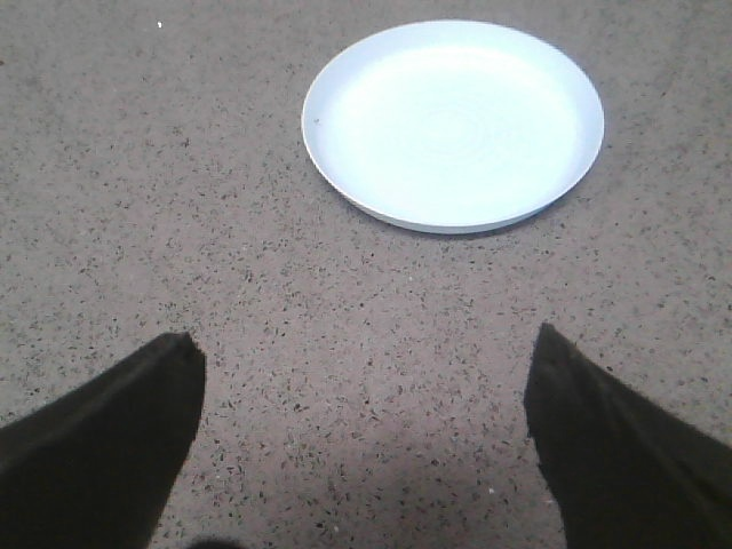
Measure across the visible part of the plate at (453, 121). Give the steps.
Physical span ≈ 18.2 cm
Edge pixels: (301, 127), (603, 127)
Span in the image = 603 - 301 = 302 px
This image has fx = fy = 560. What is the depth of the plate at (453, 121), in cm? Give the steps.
Distance from the camera = focal length · physical span / span in the image = 560 · 18.2 / 302 = 33.7 cm
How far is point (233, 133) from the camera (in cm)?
37.8
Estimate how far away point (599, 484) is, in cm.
8.4
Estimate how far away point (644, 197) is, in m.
0.327
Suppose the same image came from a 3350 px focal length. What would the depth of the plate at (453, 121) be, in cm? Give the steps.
Distance from the camera = focal length · physical span / span in the image = 3350 · 18.2 / 302 = 201.9 cm
